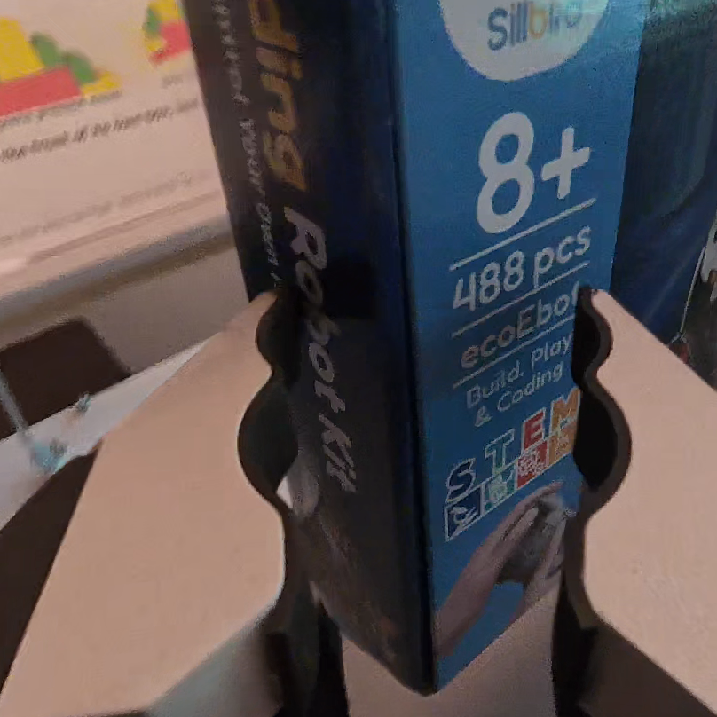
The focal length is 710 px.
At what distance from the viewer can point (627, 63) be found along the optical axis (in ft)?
0.434

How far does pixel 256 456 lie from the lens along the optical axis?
100 millimetres

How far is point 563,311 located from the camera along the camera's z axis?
0.494 feet

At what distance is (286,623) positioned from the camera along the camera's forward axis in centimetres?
7.2

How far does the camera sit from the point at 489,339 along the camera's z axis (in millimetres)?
138

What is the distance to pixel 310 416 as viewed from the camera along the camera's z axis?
162 mm

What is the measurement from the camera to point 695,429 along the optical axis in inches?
3.56

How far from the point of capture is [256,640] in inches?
2.76

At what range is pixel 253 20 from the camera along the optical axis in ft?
0.382
